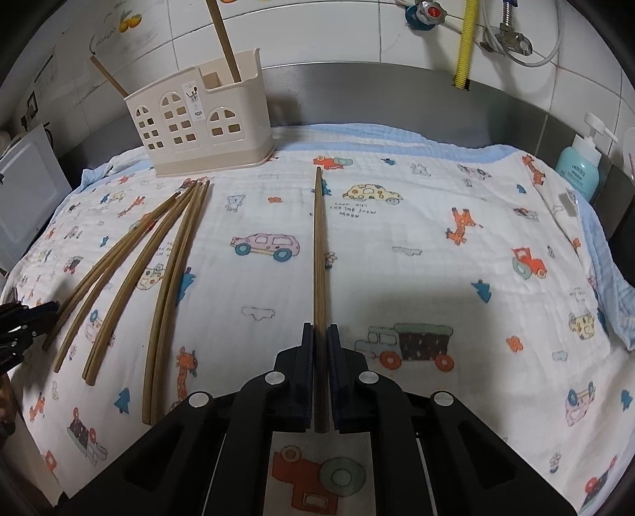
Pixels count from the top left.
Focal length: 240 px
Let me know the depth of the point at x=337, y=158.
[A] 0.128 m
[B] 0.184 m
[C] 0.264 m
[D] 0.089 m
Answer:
C
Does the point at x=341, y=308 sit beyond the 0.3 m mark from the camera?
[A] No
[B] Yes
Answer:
A
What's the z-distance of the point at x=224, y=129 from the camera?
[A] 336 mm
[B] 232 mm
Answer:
B
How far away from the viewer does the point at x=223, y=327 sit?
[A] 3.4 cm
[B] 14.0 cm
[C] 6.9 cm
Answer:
B
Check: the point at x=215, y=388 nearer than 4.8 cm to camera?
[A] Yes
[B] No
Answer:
B
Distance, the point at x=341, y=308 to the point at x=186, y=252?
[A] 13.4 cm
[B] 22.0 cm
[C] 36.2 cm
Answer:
A
